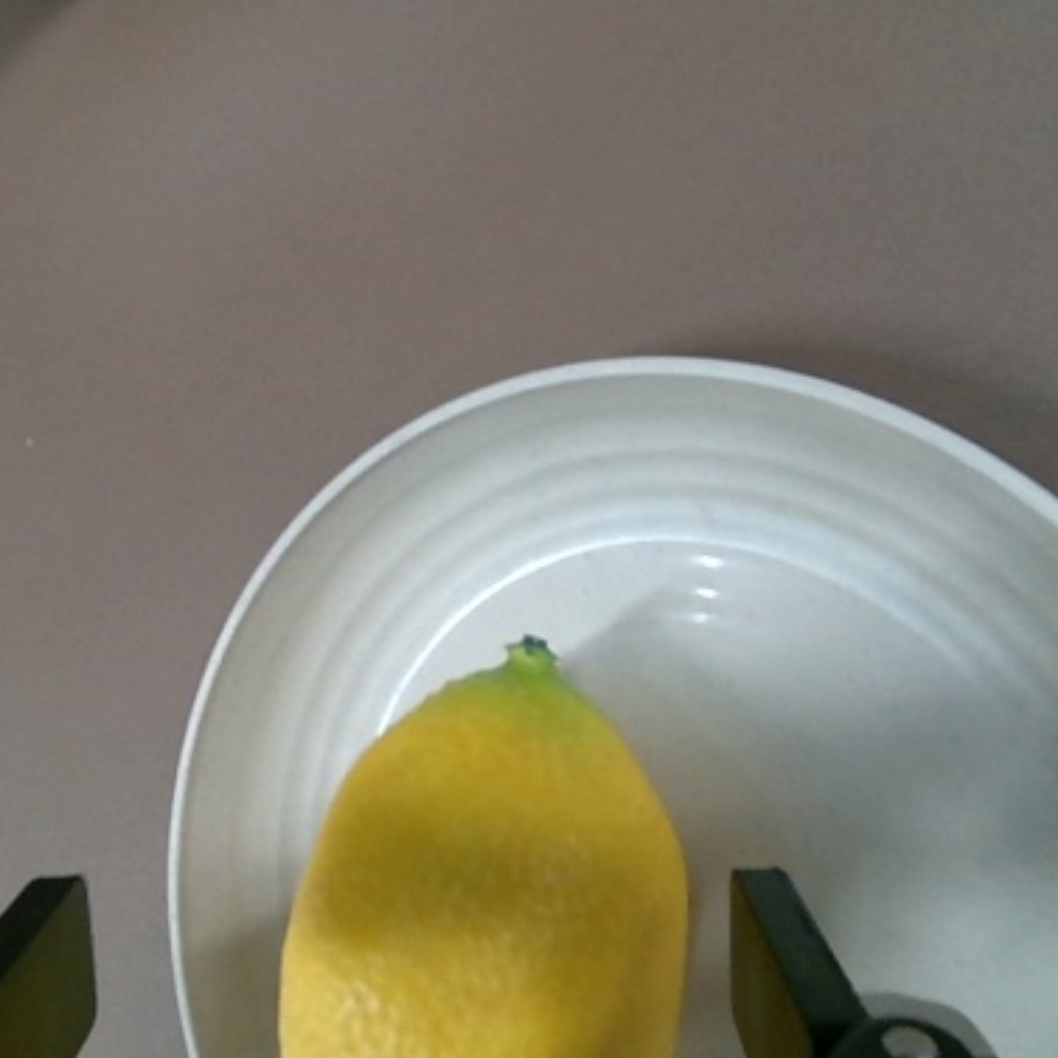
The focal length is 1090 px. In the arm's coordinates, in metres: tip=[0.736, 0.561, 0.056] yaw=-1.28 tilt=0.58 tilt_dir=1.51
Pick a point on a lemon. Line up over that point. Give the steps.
Lemon: pixel (484, 963)
Spot straight below the gripper: (415, 888)
Offset right in the image ≈ 0.017 m
Offset up in the image ≈ -0.005 m
Image right, in the arm's axes = (cos(yaw), sin(yaw)) = (cos(-1.28), sin(-1.28)) = (0.287, -0.958)
Image up, in the arm's axes = (-sin(yaw), cos(yaw)) = (0.958, 0.287)
Move = offset right × image right + offset up × image up = 0.017 × (0.287, -0.958) + (-0.005) × (0.958, 0.287) = (0.000, -0.018) m
Goal = tip + move = (0.736, 0.561) + (0.000, -0.018) = (0.736, 0.543) m
Distance to move = √(0.000² + (-0.018)²) = 0.018 m
Lined up already (within 0.02 m)? 0.018 < 0.02, so yes
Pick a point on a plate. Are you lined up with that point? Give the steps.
Plate: pixel (888, 677)
Spot straight below the gripper: (415, 888)
Offset right in the image ≈ 0.060 m
Offset up in the image ≈ 0.030 m
Image right, in the arm's axes = (cos(yaw), sin(yaw)) = (cos(-1.28), sin(-1.28)) = (0.287, -0.958)
Image up, in the arm's axes = (-sin(yaw), cos(yaw)) = (0.958, 0.287)
Move = offset right × image right + offset up × image up = 0.060 × (0.287, -0.958) + 0.030 × (0.958, 0.287) = (0.046, -0.049) m
Goal = tip + move = (0.736, 0.561) + (0.046, -0.049) = (0.782, 0.512) m
Distance to move = √(0.046² + (-0.049)²) = 0.067 m
Lined up (within 0.02 m)? 0.067 ≥ 0.02, so no
